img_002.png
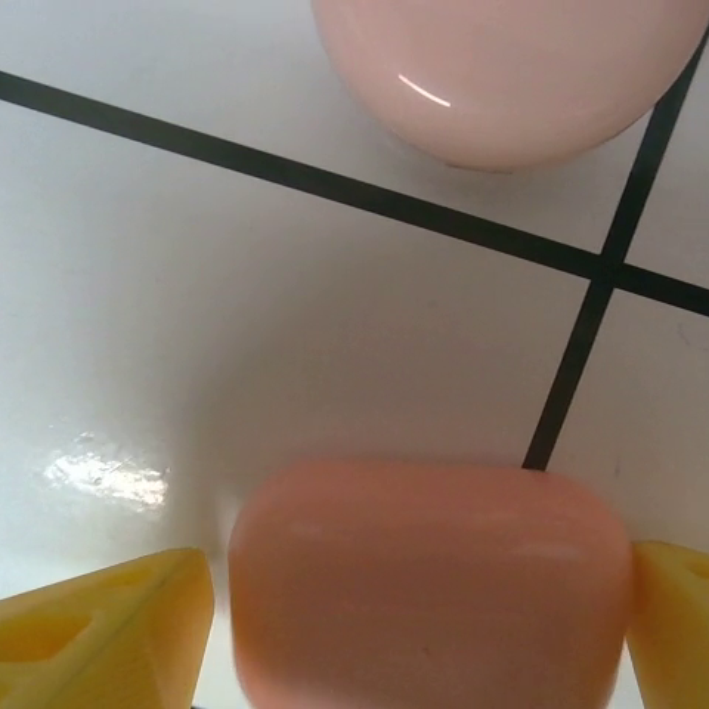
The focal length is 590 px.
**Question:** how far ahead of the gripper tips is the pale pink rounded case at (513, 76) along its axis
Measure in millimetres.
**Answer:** 7 millimetres

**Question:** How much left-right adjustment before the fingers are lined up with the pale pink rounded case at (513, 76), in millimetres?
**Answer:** right: 11 millimetres

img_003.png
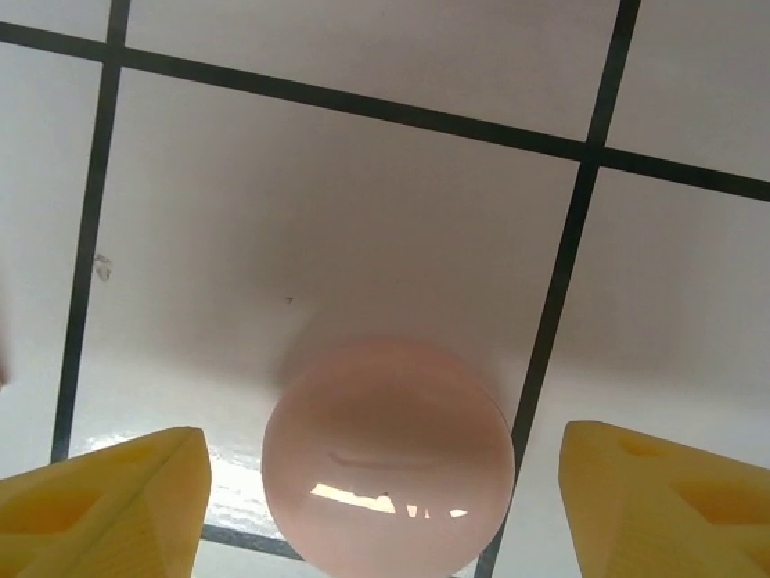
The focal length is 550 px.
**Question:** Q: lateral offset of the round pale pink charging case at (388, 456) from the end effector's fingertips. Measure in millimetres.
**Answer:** right: 1 millimetre

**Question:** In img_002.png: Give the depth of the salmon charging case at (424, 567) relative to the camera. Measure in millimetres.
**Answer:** 81 millimetres

